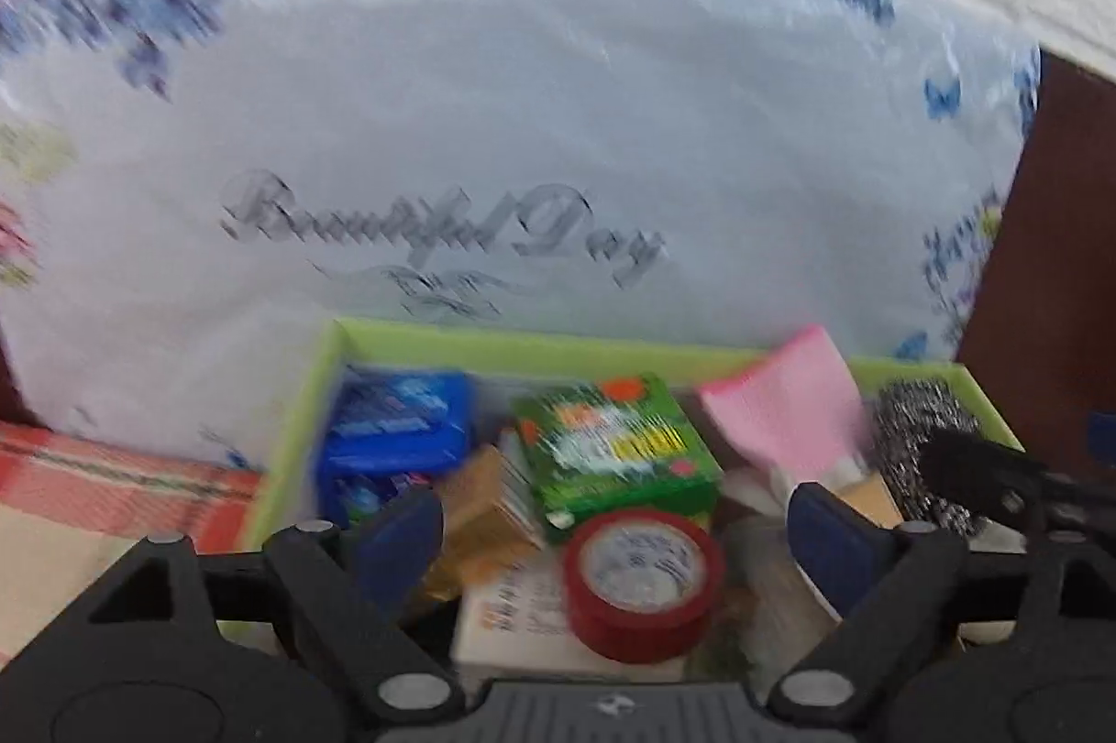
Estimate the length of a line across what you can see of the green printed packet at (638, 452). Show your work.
Real span: about 6.2 cm
Endpoints: (525, 468), (706, 444)
Span in the image = sqrt((706 - 525)^2 + (468 - 444)^2) = 183 px
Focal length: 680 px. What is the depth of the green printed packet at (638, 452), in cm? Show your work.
Depth = focal length * real span / span in the image = 680 * 6.2 / 183 = 23.0 cm
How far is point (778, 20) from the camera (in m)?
0.222
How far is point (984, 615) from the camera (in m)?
0.082
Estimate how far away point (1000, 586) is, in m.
0.082
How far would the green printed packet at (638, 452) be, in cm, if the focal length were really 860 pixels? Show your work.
Depth = focal length * real span / span in the image = 860 * 6.2 / 183 = 29.1 cm
